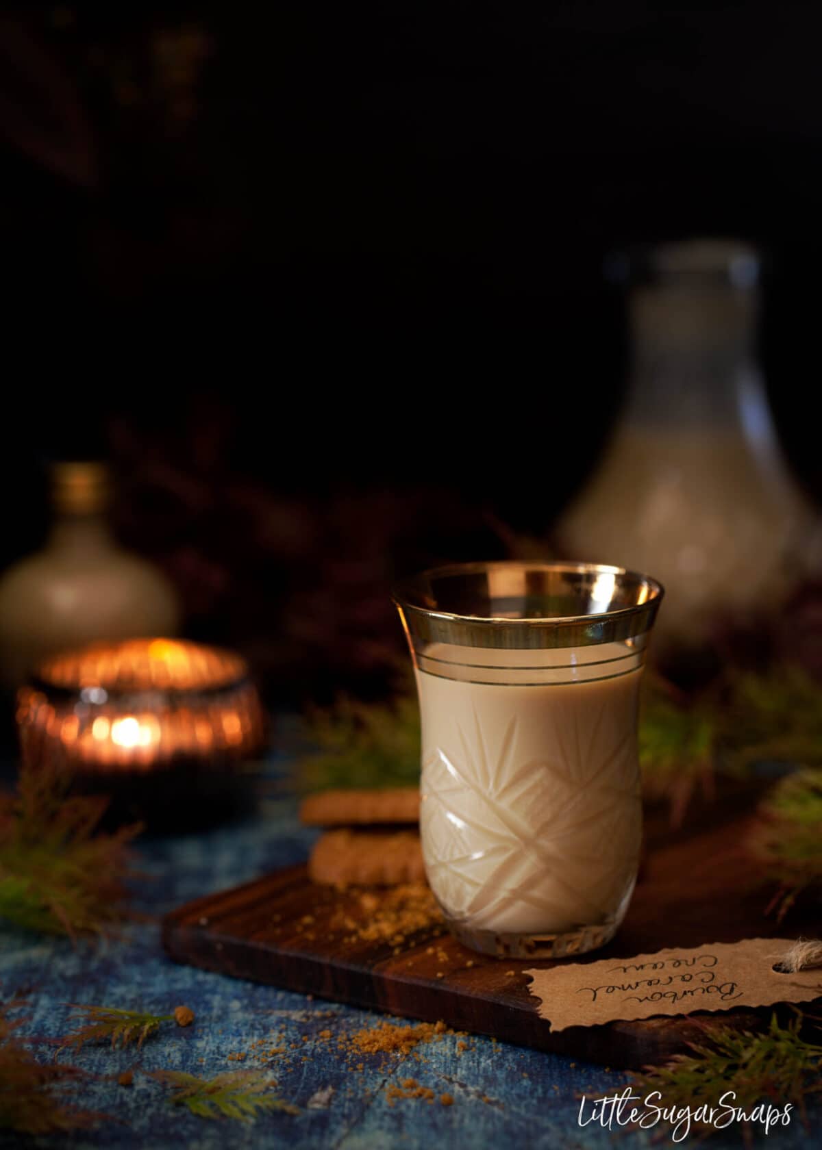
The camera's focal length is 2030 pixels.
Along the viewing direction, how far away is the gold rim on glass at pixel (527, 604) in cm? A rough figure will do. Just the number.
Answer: 49
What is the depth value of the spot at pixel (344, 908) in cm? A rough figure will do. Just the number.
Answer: 50
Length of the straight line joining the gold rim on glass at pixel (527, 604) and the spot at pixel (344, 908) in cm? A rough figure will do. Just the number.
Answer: 9
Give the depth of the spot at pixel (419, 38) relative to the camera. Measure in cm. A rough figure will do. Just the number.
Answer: 73
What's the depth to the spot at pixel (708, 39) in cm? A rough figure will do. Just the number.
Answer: 70
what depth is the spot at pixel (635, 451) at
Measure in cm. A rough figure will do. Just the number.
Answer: 68
